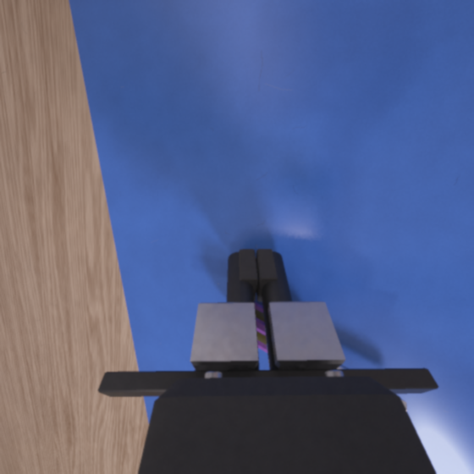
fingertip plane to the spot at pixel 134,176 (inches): 2.1
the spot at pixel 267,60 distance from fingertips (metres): 0.101
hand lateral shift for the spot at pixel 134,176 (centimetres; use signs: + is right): -7.9
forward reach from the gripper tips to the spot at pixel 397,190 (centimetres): 0.8
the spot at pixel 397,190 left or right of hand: right
